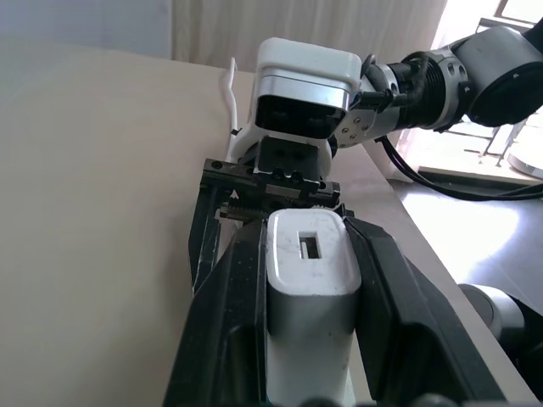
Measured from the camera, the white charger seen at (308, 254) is 83 mm away.
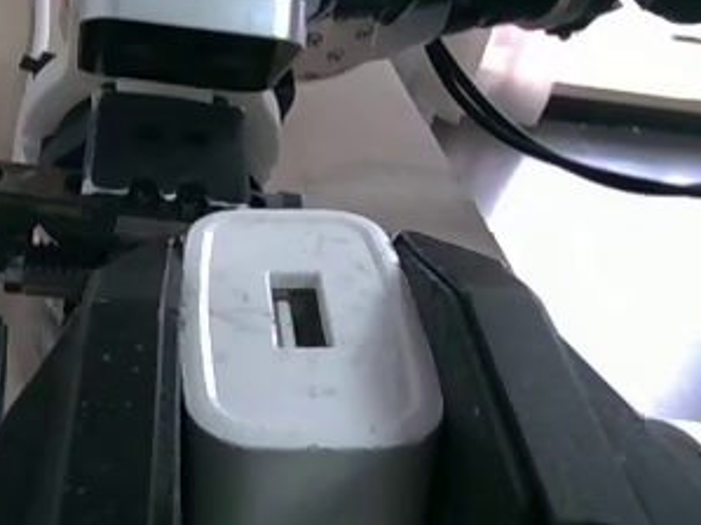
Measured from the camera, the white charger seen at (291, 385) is 78 mm away.
